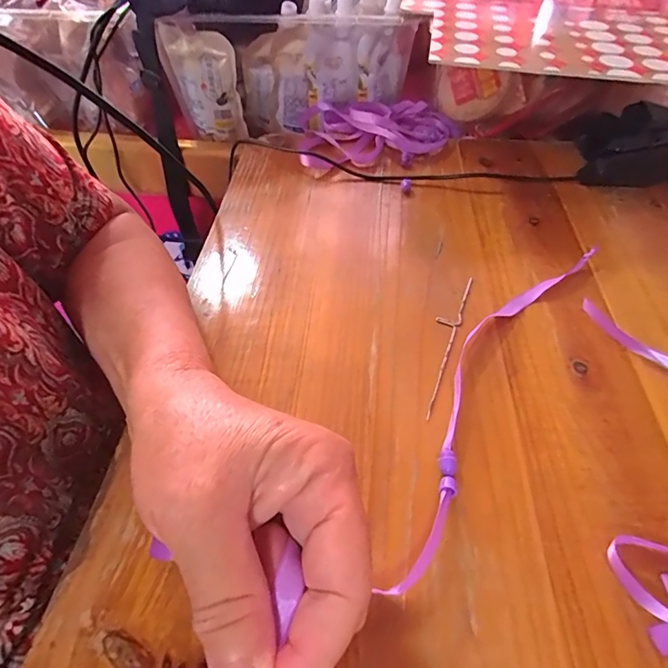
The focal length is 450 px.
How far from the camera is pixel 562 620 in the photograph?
7.66 inches

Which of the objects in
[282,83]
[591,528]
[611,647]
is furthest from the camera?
[282,83]

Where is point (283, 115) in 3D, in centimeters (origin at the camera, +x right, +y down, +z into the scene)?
(-6.0, -25.8, 51.7)

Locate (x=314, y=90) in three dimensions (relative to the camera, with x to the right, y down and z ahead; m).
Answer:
(-0.022, -0.274, 0.491)

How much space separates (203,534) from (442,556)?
0.407ft

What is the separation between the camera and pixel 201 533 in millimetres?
136

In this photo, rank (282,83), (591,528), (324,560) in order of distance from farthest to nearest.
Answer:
(282,83) > (591,528) > (324,560)

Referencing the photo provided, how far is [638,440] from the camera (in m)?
0.245

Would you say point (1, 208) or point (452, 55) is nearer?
point (1, 208)

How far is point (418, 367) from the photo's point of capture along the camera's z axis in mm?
276

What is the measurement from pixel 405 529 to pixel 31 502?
0.639ft

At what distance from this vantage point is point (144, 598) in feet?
0.675

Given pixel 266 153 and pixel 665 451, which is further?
pixel 266 153

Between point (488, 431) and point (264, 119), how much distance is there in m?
0.464

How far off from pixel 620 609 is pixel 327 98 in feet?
1.672

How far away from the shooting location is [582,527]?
0.218 m

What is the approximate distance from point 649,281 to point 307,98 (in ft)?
1.286

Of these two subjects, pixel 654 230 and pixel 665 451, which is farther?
pixel 654 230

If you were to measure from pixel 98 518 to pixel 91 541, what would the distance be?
1.1 cm

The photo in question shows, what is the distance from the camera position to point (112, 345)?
0.239 metres

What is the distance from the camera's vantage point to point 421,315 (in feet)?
1.001

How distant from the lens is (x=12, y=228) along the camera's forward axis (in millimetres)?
239

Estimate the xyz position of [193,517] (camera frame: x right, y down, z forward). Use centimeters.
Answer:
(-4.2, 5.4, 13.6)
